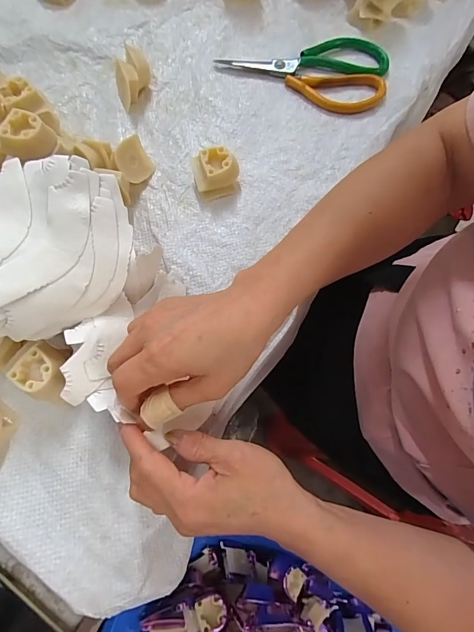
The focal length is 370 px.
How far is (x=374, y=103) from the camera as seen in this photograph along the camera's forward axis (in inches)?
15.96

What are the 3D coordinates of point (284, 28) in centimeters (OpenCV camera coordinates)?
(6.0, -35.8, 45.7)

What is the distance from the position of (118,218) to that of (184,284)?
0.273 feet

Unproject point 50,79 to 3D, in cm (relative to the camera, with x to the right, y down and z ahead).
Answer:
(-22.3, -28.4, 44.0)

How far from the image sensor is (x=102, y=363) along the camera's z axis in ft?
0.891

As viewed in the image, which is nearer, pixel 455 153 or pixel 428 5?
pixel 455 153

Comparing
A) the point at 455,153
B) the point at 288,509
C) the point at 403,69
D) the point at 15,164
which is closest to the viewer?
the point at 288,509

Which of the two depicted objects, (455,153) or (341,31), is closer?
(455,153)

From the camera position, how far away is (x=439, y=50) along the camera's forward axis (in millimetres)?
438

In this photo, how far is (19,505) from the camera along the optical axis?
29.0cm

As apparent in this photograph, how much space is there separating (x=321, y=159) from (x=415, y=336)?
21.0cm

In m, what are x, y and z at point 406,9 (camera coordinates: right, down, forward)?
(0.206, -0.371, 0.445)

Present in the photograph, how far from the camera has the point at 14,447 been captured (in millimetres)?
308

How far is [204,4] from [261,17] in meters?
0.073

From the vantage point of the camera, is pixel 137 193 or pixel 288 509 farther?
pixel 137 193

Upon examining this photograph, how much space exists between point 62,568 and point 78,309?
0.192m

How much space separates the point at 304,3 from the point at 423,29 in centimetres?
15.2

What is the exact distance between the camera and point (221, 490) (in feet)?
0.736

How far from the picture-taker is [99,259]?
282mm

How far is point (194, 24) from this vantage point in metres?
0.455

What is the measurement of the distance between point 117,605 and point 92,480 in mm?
90

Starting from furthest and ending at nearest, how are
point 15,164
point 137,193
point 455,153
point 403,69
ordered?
point 403,69
point 137,193
point 15,164
point 455,153

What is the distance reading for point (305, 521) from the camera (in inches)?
9.20
